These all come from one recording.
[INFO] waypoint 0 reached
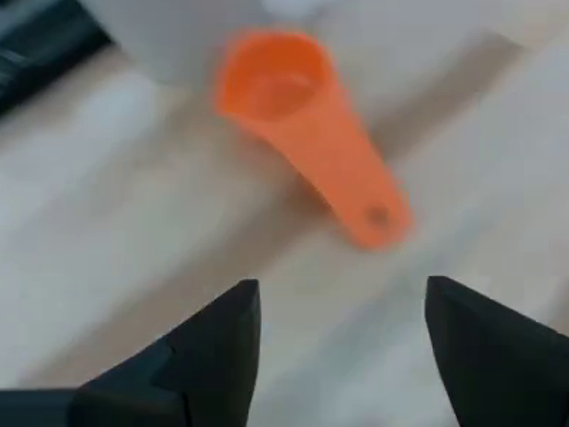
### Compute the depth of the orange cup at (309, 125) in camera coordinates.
Depth: 21.9 centimetres.

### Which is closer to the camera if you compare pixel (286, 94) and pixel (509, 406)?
Pixel (509, 406), by the look of it.

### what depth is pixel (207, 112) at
That's 28.3 centimetres.

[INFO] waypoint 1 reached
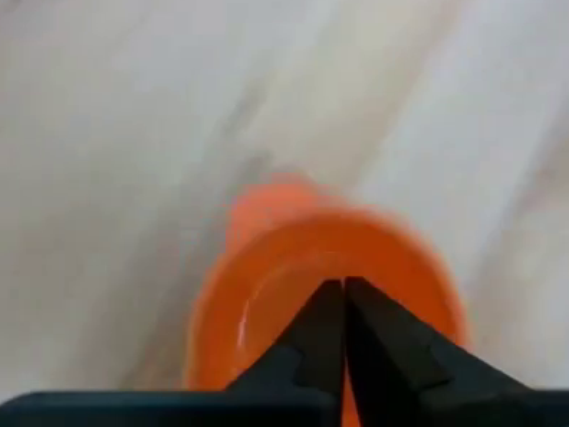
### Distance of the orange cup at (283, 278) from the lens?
That's 13.1 centimetres.

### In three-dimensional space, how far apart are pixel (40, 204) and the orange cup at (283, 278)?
Roughly 7.2 centimetres.

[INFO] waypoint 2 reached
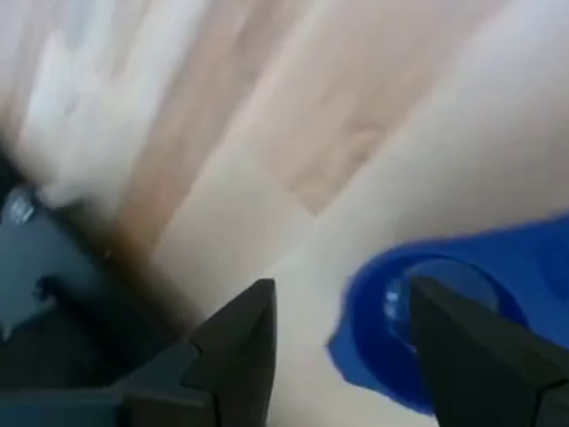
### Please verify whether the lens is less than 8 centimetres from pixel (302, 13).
Nope

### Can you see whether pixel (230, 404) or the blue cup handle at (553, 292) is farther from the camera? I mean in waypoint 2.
The blue cup handle at (553, 292) is farther.

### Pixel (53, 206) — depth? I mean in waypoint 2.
20.0 centimetres from the camera.

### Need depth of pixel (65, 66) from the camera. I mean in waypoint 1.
Somewhere near 14.2 centimetres.

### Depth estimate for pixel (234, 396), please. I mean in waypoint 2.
6.7 centimetres.

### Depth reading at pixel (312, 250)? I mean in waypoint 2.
Depth: 16.2 centimetres.

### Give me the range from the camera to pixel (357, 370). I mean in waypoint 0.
I'd say 18.4 centimetres.

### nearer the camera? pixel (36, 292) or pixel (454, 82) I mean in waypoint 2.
Pixel (454, 82) is closest.

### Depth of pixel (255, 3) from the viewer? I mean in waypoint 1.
It's roughly 14.8 centimetres from the lens.

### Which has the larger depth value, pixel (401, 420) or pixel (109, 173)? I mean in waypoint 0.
I'd go with pixel (109, 173).

